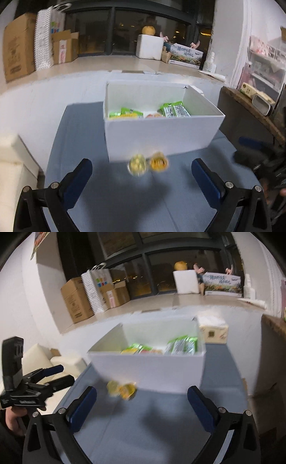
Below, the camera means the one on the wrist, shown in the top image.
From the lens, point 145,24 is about 78.1 centimeters away.
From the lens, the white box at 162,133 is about 23.0 centimeters away.
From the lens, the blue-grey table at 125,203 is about 17.7 centimeters away.
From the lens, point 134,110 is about 42.0 centimeters away.
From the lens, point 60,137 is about 28.4 centimeters away.
